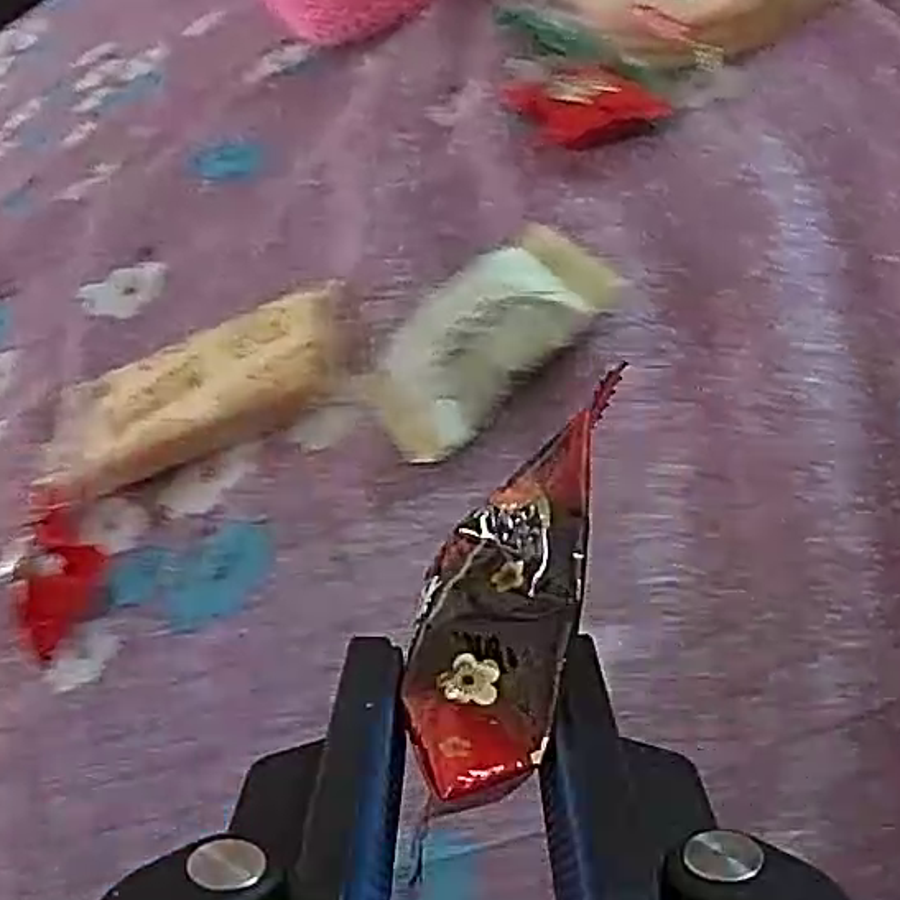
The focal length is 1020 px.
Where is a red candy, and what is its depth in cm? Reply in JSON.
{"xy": [502, 644], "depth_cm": 10.6}
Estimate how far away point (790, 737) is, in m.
0.140
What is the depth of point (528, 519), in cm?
11.5
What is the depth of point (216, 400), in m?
0.235
